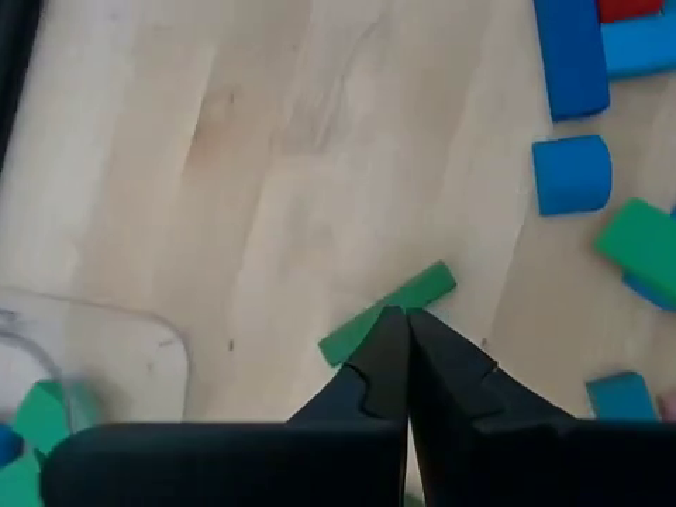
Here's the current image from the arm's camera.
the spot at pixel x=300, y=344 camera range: 25.2 cm.
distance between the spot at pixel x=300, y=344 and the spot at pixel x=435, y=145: 13.0 cm.
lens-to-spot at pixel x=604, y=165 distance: 21.2 cm.
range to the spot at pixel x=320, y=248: 25.1 cm.
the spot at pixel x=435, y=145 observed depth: 24.1 cm.
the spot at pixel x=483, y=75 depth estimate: 23.8 cm.
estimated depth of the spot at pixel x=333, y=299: 24.9 cm.
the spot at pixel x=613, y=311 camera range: 22.6 cm.
